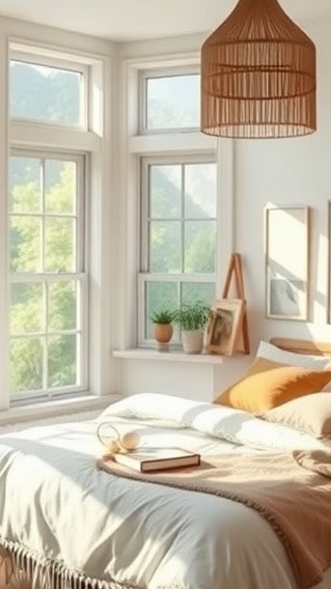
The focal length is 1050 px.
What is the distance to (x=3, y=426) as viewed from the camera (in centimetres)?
587

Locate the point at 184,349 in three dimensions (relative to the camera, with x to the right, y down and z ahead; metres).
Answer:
(0.11, 0.34, 6.36)

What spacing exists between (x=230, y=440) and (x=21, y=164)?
2.34 meters

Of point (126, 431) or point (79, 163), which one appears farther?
point (79, 163)

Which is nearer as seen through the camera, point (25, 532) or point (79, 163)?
point (25, 532)

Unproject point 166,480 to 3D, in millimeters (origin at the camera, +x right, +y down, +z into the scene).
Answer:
(4, 695, 3923)

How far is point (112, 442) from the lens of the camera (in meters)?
4.39

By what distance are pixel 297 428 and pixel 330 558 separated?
953 mm

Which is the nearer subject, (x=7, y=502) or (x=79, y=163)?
(x=7, y=502)

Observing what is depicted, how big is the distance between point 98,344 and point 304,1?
2.46 m

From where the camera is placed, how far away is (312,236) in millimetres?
5820

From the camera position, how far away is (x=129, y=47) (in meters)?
6.49

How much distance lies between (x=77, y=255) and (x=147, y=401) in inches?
63.1

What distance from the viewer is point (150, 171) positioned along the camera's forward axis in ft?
21.7

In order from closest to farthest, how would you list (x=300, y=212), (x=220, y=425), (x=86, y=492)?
(x=86, y=492) < (x=220, y=425) < (x=300, y=212)

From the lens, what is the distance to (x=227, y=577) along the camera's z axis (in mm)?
3334

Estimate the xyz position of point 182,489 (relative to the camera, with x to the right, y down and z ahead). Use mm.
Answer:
(61, 712, 3830)

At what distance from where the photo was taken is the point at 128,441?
14.3 ft

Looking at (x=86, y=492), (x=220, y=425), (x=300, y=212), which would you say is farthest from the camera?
(x=300, y=212)

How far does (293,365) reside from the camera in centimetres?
548

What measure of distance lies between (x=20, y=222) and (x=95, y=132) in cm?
79

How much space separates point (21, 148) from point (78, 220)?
643mm

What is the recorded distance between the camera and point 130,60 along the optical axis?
6477 millimetres
